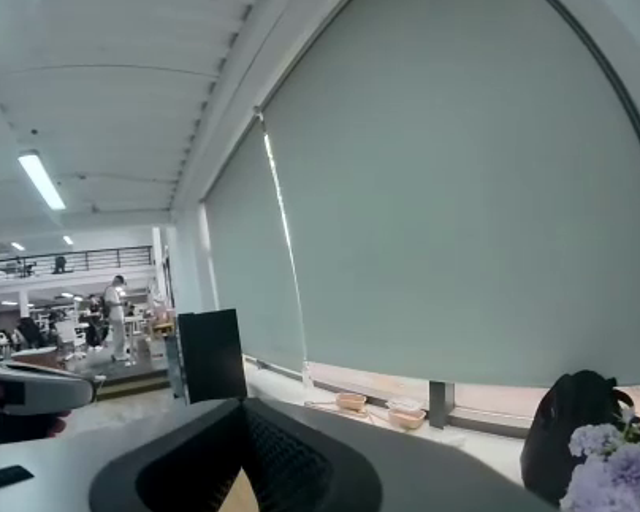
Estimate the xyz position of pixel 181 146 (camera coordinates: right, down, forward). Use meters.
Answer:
(-1.527, -1.329, 2.334)

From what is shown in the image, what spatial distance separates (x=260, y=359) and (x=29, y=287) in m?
5.558

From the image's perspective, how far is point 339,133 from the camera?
1292mm

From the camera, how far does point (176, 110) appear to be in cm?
181.7

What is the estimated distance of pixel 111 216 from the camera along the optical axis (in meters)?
2.908

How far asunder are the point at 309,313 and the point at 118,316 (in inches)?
159.22

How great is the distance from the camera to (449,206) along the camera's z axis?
36.77 inches

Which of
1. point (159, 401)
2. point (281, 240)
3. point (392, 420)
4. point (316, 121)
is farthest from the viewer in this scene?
point (159, 401)

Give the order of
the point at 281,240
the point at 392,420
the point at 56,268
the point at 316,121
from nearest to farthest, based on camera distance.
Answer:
the point at 392,420
the point at 316,121
the point at 281,240
the point at 56,268

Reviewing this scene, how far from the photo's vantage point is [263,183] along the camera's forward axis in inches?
74.70

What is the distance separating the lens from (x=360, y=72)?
114.1cm

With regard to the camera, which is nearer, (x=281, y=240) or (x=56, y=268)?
(x=281, y=240)

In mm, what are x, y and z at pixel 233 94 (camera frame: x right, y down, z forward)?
(-637, -1380, 1719)

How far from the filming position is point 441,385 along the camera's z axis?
0.962m

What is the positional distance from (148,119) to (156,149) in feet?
1.661

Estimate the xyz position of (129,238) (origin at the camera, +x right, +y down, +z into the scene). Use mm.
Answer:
(-3966, -456, 3966)

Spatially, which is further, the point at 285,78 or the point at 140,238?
the point at 140,238

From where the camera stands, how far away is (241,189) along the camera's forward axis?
220.4cm

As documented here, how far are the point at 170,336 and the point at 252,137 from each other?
8.109ft

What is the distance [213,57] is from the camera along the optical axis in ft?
4.873

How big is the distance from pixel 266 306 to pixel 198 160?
185.7 cm

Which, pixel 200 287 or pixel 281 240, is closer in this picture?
pixel 281 240

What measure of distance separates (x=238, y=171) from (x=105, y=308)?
375.6 cm
